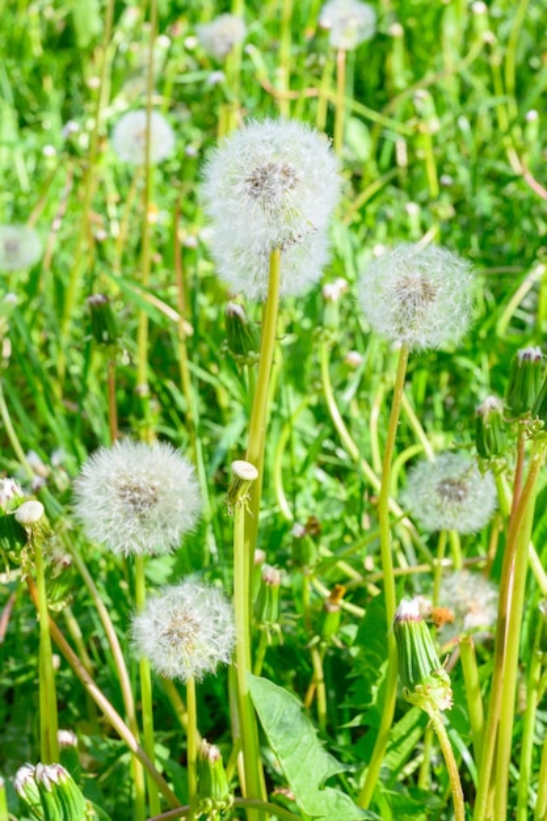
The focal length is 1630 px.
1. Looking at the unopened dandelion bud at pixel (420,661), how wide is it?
12 millimetres.
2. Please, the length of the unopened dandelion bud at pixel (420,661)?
33 millimetres.
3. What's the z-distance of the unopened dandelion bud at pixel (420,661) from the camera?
472 millimetres.
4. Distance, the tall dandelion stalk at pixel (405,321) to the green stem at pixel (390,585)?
85 millimetres.
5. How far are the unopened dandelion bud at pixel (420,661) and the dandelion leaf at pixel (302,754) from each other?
61 millimetres.
